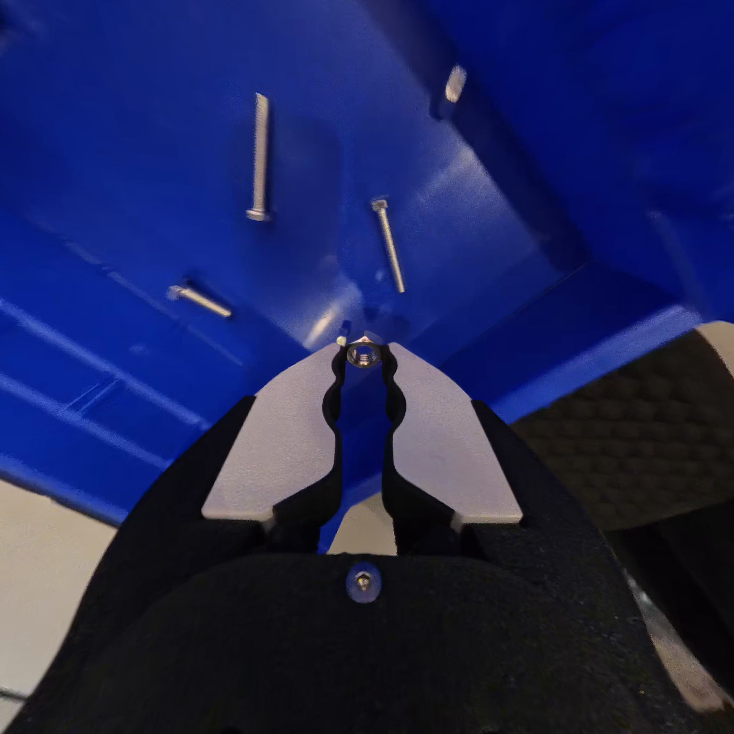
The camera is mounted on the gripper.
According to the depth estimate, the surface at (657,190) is 83 millimeters from the camera.
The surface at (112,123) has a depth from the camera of 131 millimeters.
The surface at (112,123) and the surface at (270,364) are 132 millimeters apart.
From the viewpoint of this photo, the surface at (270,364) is 200 millimeters away.
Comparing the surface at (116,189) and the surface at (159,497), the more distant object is the surface at (116,189).
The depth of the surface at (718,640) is 402 millimeters.
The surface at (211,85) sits 121 millimeters from the camera.
